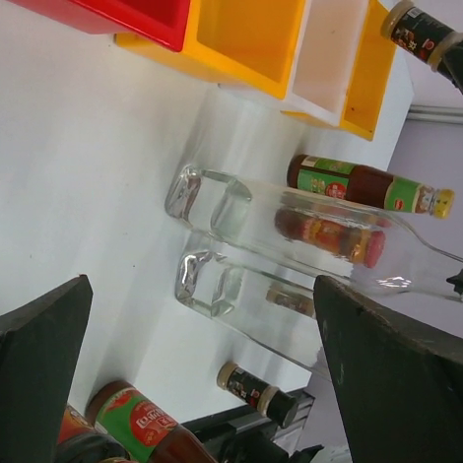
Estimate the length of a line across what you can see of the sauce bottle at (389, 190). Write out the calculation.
Actual size: about 19.3 cm
Endpoints: (288, 167), (451, 205)
Size in pixels = sqrt((451 - 288)^2 + (205 - 167)^2) = 167 px
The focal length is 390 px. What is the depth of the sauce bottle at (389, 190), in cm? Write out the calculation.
Distance from the camera = focal length * actual size / size in pixels = 390 * 19.3 / 167 = 45.1 cm
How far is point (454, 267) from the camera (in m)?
0.23
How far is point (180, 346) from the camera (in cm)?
43.7
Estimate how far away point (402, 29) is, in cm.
40.9
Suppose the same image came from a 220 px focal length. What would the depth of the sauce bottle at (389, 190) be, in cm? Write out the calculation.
Distance from the camera = focal length * actual size / size in pixels = 220 * 19.3 / 167 = 25.4 cm
